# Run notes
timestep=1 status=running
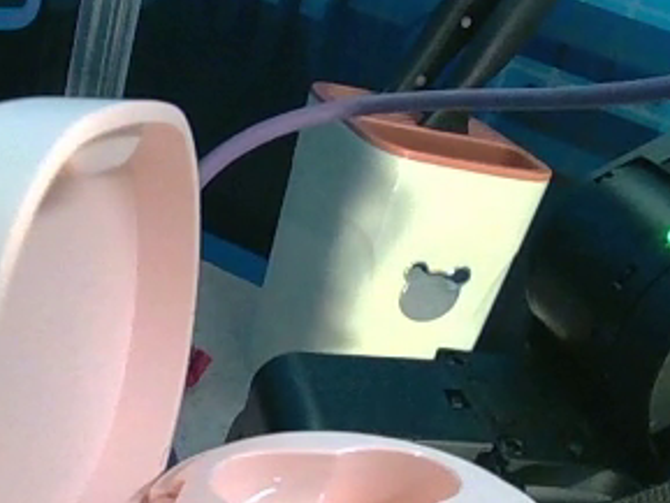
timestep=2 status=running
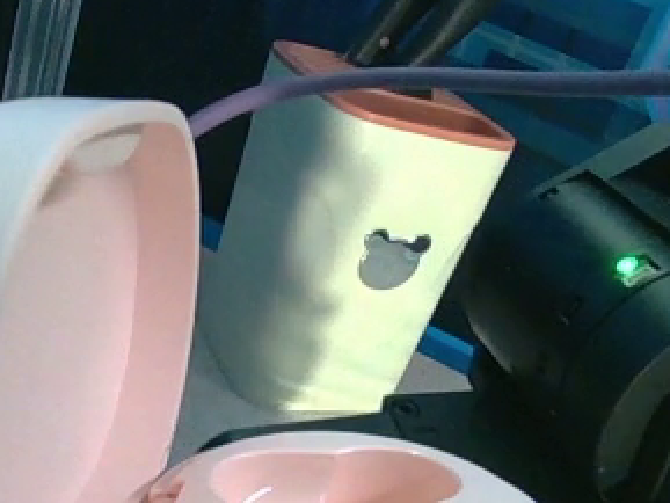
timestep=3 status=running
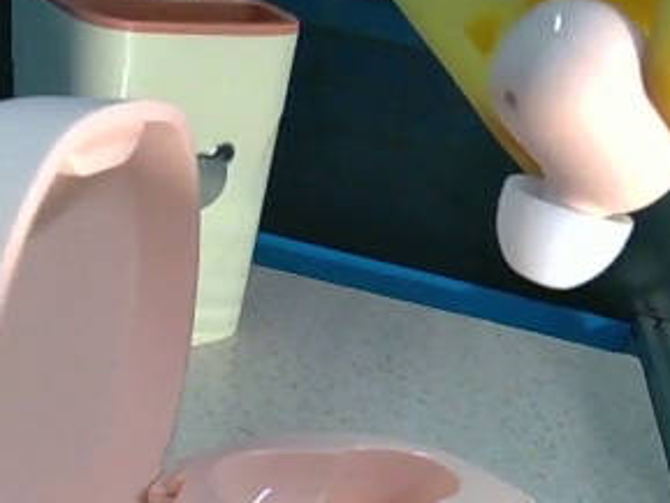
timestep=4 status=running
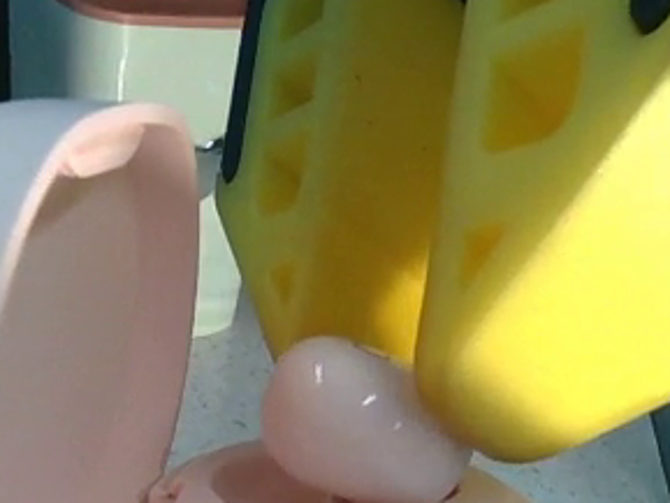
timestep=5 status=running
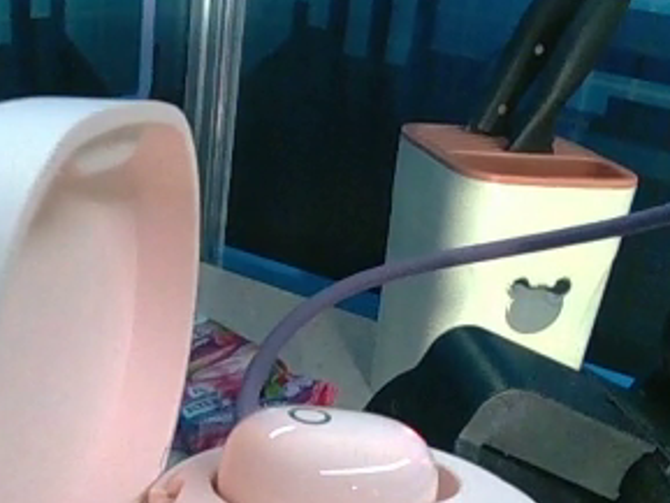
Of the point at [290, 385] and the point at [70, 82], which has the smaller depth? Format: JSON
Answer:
{"value": "point at [290, 385]"}
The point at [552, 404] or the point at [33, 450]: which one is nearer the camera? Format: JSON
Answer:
{"value": "point at [33, 450]"}
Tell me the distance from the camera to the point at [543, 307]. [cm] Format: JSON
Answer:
{"value_cm": 58.4}
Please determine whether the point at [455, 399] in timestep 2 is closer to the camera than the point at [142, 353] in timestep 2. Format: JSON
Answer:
{"value": false}
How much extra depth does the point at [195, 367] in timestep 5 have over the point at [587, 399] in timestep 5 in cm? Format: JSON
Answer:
{"value_cm": 38.6}
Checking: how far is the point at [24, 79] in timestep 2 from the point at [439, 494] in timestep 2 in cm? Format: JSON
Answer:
{"value_cm": 81.9}
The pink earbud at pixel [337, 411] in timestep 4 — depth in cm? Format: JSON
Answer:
{"value_cm": 7.7}
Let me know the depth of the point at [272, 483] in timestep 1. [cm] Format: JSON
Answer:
{"value_cm": 9.0}
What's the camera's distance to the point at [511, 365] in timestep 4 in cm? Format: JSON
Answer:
{"value_cm": 7.5}
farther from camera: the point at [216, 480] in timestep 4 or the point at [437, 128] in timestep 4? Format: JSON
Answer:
{"value": "point at [437, 128] in timestep 4"}
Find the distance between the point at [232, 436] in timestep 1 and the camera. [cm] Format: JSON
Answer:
{"value_cm": 23.0}
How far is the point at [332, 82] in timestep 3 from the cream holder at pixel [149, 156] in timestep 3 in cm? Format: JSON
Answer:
{"value_cm": 62.8}
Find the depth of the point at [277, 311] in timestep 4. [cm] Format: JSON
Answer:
{"value_cm": 9.9}
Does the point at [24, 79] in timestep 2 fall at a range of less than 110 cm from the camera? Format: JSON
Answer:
{"value": true}
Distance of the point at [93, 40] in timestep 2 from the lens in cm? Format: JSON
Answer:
{"value_cm": 83.6}
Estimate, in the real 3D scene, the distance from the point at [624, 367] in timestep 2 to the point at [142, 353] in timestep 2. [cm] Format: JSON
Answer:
{"value_cm": 10.4}
